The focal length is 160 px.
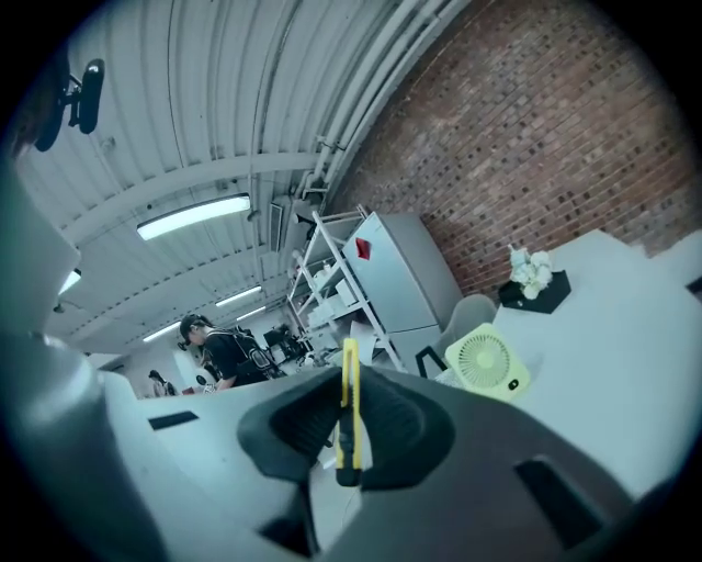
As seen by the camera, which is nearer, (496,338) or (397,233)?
(496,338)

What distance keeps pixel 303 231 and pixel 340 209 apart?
924 mm

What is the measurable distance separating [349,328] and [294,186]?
2.161 m

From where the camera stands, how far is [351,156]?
170.7 centimetres

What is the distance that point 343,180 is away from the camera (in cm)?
201.0

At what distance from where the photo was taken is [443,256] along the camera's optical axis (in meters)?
1.389

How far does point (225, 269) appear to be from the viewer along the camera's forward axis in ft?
9.377

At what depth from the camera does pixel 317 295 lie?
229.5 cm

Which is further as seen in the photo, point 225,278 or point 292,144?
point 225,278

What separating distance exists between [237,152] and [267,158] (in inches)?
12.95

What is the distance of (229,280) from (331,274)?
3.199m

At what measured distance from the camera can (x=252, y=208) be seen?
1891 millimetres

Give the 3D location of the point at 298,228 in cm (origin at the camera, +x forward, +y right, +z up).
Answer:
(269.9, -91.8, 92.5)

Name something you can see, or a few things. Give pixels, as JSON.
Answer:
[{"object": "yellow utility knife", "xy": [347, 415]}]

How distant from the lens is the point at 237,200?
4.617ft

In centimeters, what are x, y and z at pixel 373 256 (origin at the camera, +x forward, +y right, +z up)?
(121.5, 15.7, 19.6)

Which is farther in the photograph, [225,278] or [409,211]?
[225,278]

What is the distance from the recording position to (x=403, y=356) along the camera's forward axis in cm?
135.1
